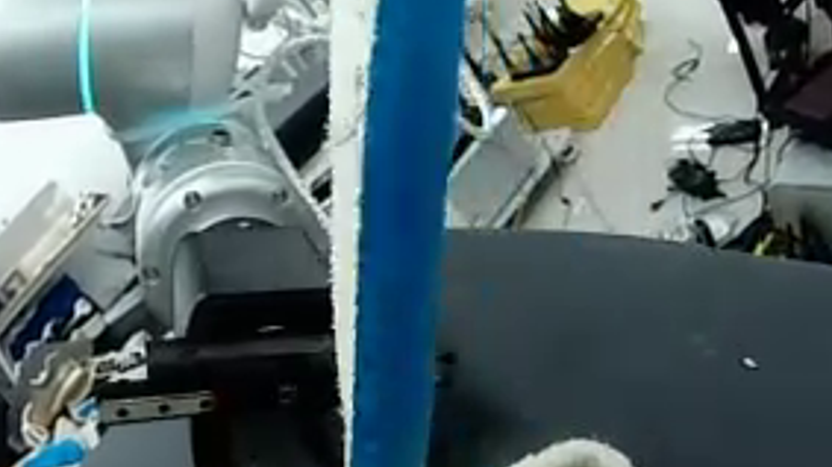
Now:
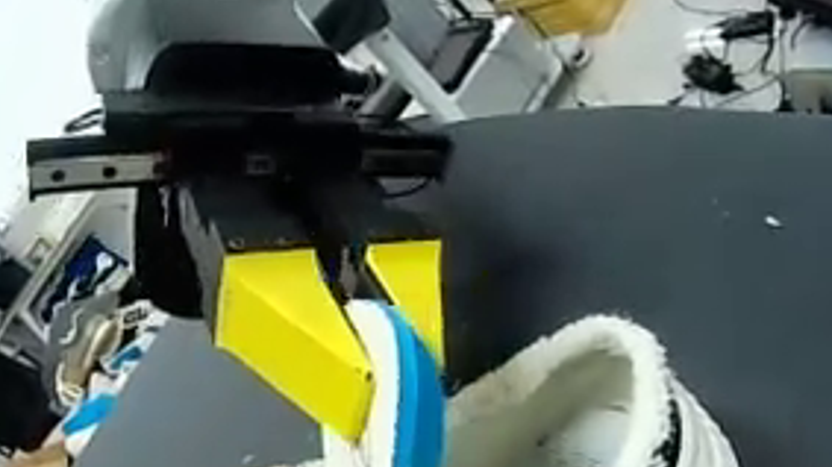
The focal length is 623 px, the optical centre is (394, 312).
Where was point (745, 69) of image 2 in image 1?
[729, 176]
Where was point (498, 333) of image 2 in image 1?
[489, 446]
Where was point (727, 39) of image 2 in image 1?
[714, 145]
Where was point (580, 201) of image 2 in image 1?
[573, 326]
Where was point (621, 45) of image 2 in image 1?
[610, 143]
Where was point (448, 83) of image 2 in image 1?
hidden
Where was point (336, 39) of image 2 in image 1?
hidden
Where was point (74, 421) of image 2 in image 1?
[37, 462]
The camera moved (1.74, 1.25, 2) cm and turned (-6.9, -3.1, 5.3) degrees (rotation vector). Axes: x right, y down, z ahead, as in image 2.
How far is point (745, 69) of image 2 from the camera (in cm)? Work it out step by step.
Same point in image 1: (729, 176)
Lens distortion: too large to triangulate
Depth by eye: about 130.6 cm
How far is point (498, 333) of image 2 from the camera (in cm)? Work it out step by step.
Same point in image 1: (489, 446)
Lens distortion: small
Corrected for the turn = (489, 446) rotated by (6.9, 3.1, -5.3) degrees = (530, 359)
Disparity in x = 530 - 498 = 32 px
Pixels from centre = 530 - 394 = 136 px
Depth = (focal length * move right - pixels from centre * move ahead) / disparity = (623 * 1.74 - 136 * 2) / 32 = (1084.02 - 272) / 32 = 812.02 / 32 = 25.4 cm
